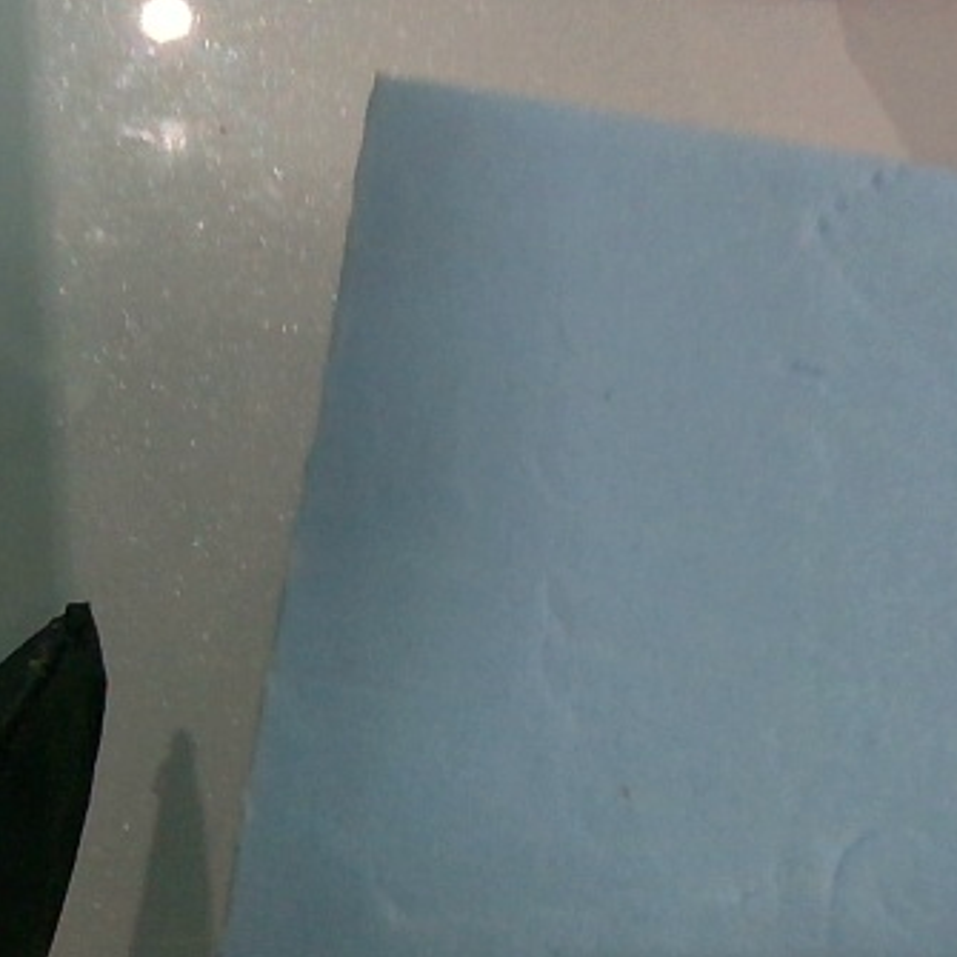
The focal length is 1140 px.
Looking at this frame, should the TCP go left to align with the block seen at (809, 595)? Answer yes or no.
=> no
